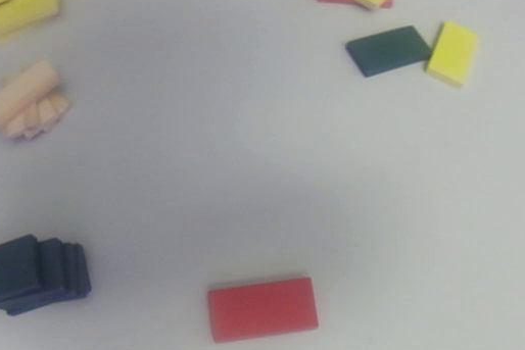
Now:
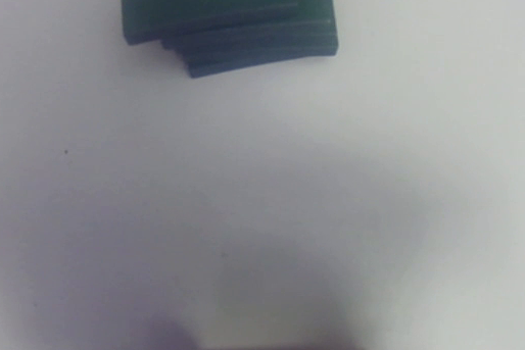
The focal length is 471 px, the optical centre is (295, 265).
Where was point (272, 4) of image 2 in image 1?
[25, 285]
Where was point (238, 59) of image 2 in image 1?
[32, 306]
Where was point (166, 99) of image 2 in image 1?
[2, 330]
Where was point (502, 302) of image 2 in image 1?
out of view
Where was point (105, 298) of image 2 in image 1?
out of view
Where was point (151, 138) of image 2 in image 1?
out of view
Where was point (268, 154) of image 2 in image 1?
out of view
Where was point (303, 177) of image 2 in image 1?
out of view
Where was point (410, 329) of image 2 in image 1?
out of view
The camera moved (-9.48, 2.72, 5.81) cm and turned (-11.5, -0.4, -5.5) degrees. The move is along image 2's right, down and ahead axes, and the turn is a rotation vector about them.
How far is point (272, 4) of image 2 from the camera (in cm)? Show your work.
In image 1: (25, 285)
Lens distortion: too large to triangulate
Depth by eye ≈ 9.7 cm
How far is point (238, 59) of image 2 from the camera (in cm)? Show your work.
In image 1: (32, 306)
Lens distortion: too large to triangulate
Depth by eye ≈ 11.8 cm
